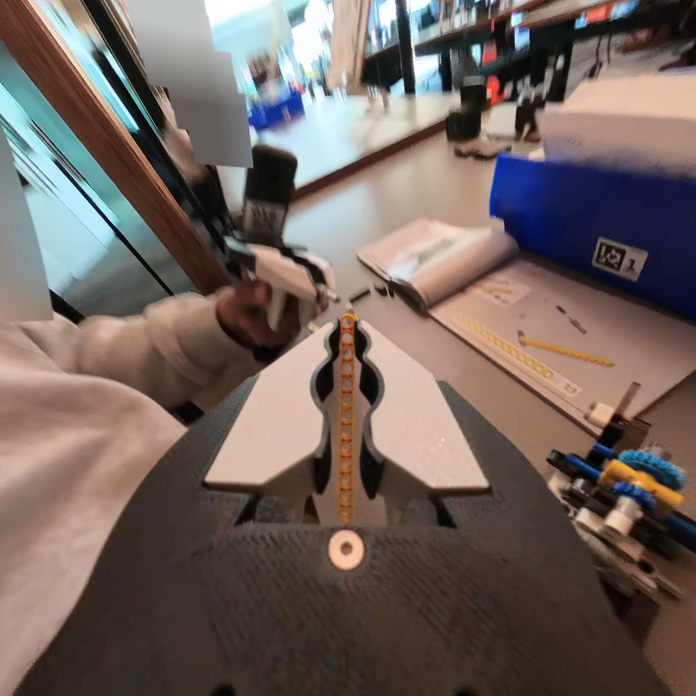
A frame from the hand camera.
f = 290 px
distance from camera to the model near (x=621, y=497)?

approx. 0.130 m

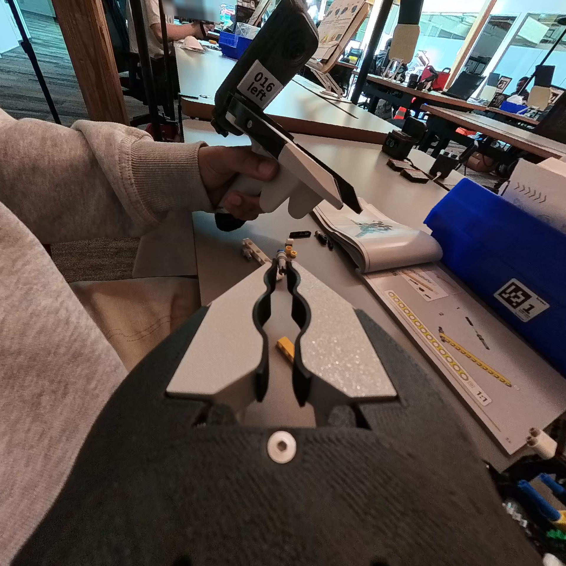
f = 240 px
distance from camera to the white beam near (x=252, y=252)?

approx. 0.268 m

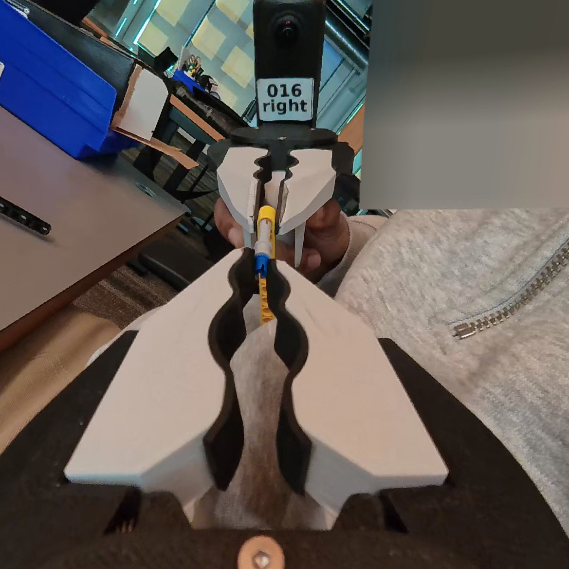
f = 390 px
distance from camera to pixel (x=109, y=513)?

approx. 0.057 m

